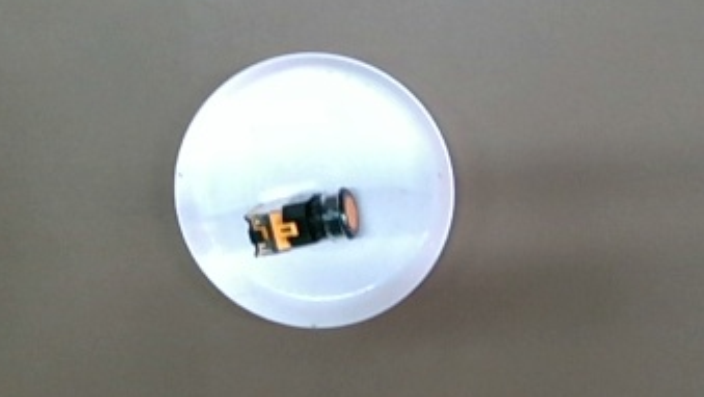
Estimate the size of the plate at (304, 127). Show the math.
Physical size ≈ 18.5 cm
Edge pixels: (215, 91), (412, 288)
Apparent size = √((412 − 215)² + (288 − 91)²) = 279 px
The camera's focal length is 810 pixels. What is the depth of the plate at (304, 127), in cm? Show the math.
Distance = focal length × physical size / apparent size = 810 × 18.5 / 279 = 53.7 cm
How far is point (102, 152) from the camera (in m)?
0.547
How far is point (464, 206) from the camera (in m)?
0.550
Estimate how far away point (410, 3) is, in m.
0.532
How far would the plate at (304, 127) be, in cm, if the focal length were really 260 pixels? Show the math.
Distance = focal length × physical size / apparent size = 260 × 18.5 / 279 = 17.2 cm
